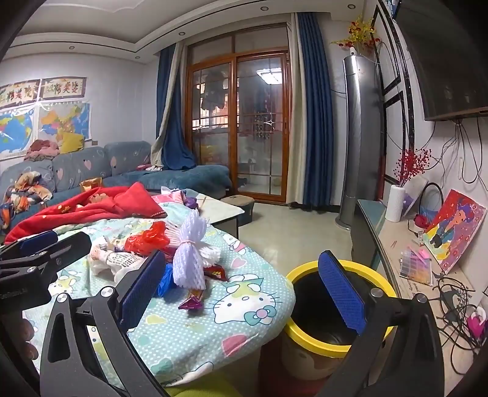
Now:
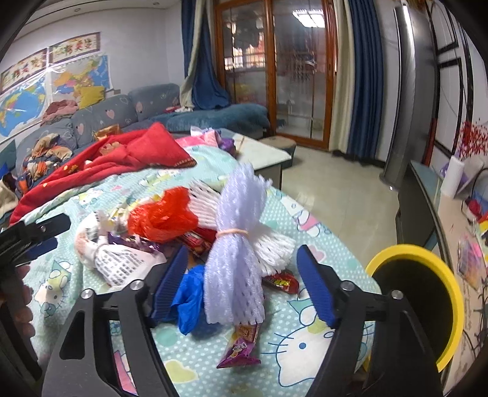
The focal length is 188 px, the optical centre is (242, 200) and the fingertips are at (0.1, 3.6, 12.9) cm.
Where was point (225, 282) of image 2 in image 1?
[182, 263]
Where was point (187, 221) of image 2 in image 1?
[164, 240]
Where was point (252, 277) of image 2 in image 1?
[198, 264]
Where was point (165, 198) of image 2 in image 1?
[152, 227]
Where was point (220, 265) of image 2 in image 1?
[180, 257]
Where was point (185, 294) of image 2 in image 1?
[162, 275]
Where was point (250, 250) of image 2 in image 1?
[196, 251]
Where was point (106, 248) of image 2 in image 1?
[115, 253]
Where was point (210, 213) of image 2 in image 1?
[176, 238]
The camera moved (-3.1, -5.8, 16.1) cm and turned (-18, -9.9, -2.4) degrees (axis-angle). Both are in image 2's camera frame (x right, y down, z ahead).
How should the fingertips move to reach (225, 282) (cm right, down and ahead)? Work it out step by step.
Same point in image 1: (182, 263)
Lens distortion: small
Corrected for the turn = (182, 263) rotated by (18, 9.9, 2.4) degrees = (217, 199)
Shift in y = 199 - 282 = -83 px
Pixels from centre = 199 - 200 = -1 px
Depth = (focal length × move down - pixels from centre × move ahead) / shift = (188 × (-5.8) - (-1) × 16.1) / (-83) = (-1090.4 - (-16.1)) / (-83) = -1074.3 / (-83) = 12.9 cm
Right of the camera ≈ -1.3 cm
Down from the camera ≈ 6.1 cm
Offset = (right, down, depth) - fingertips = (-1.3, 6.1, 12.9) - (0.1, 3.6, 12.9) = (-1.4, 2.5, 0.0) cm
Between the fingers? no
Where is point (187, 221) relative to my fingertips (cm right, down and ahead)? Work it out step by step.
Same point in image 1: (164, 240)
Lens distortion: too large to triangulate
Depth ≈ 18.3 cm
Right of the camera ≈ -5.5 cm
Down from the camera ≈ 2.1 cm
Offset = (right, down, depth) - fingertips = (-5.5, 2.1, 18.3) - (0.1, 3.6, 12.9) = (-5.6, -1.5, 5.4) cm
Between the fingers? no
